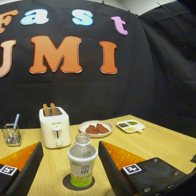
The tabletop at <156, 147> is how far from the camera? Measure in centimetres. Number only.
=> 40.6
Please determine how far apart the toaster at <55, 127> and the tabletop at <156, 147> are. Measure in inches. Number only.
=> 17.6
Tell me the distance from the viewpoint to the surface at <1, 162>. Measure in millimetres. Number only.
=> 57
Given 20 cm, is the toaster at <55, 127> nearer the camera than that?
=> no
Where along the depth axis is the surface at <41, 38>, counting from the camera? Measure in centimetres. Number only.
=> 53.2
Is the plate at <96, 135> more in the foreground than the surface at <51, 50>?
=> yes
